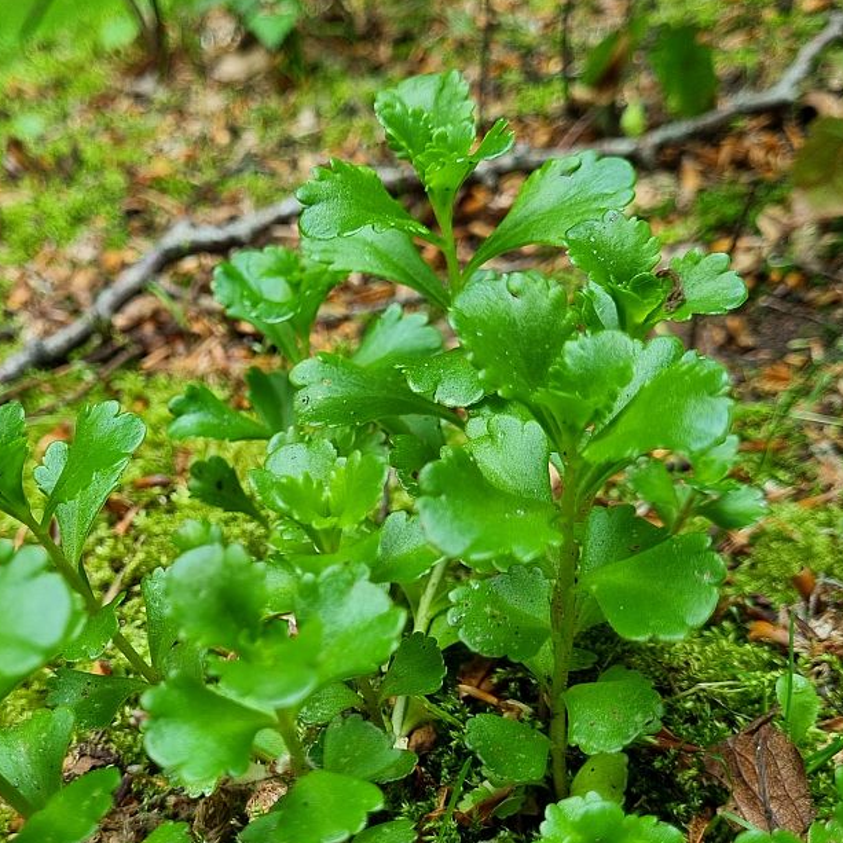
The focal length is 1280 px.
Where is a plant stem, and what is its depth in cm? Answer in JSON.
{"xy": [563, 627], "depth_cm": 20.8}
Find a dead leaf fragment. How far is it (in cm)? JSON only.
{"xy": [765, 779], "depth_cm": 22.1}
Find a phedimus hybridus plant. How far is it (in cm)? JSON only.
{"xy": [326, 586], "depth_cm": 18.7}
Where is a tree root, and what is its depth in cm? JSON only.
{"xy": [402, 184], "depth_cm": 39.0}
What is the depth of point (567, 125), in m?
0.41
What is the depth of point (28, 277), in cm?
40.4
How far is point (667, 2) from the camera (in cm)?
45.2
